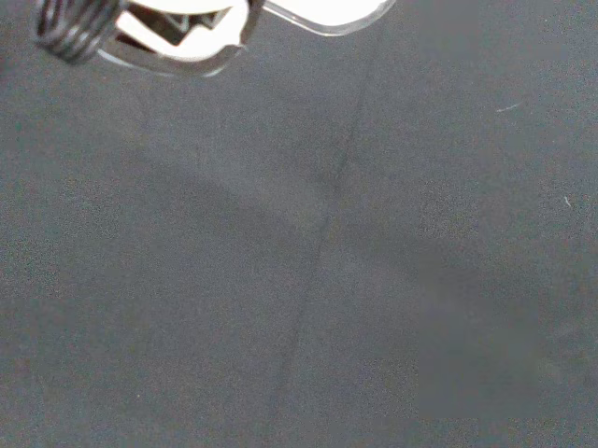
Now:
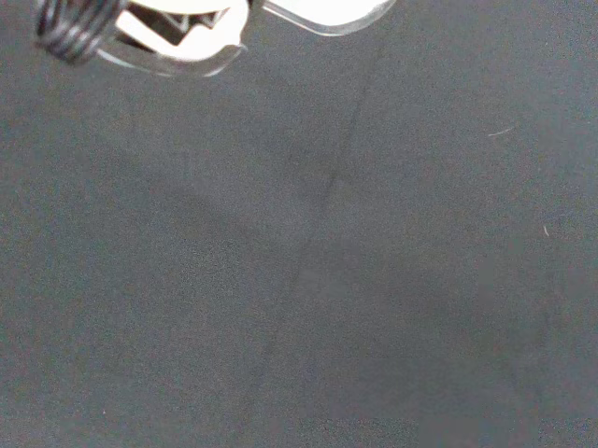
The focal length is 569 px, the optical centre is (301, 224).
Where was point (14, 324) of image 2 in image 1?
[45, 313]
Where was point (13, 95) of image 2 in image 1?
[29, 100]
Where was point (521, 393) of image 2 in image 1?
[561, 364]
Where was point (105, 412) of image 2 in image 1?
[139, 395]
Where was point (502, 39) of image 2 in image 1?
[499, 19]
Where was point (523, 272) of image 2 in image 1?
[548, 242]
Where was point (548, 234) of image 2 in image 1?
[569, 204]
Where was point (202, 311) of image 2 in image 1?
[226, 294]
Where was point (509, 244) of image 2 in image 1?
[530, 215]
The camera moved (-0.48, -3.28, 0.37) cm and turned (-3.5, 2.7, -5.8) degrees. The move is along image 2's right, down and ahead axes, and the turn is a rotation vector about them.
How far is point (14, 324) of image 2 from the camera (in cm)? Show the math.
Same point in image 1: (45, 313)
Lens distortion: small
Without the rotation = (45, 313) rotated by (3.5, -2.7, 5.8) degrees = (8, 251)
Disparity in y = 251 - 324 = -73 px
Pixels from centre = 251 - 224 = 27 px
Depth = (focal length * move down - pixels from centre * move ahead) / disparity = (569 * (-3.28) - 27 * 0.37) / (-73) = (-1866.32 - 9.99) / (-73) = -1876.31 / (-73) = 25.7 cm
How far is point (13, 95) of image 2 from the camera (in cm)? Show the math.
Same point in image 1: (29, 100)
Lens distortion: small
Without the rotation = (29, 100) rotated by (3.5, -2.7, 5.8) degrees = (7, 30)
Disparity in y = 30 - 95 = -65 px
Pixels from centre = 30 - 224 = -194 px
Depth = (focal length * move down - pixels from centre * move ahead) / disparity = (569 * (-3.28) - (-194) * 0.37) / (-65) = (-1866.32 - (-71.78)) / (-65) = -1794.54 / (-65) = 27.6 cm
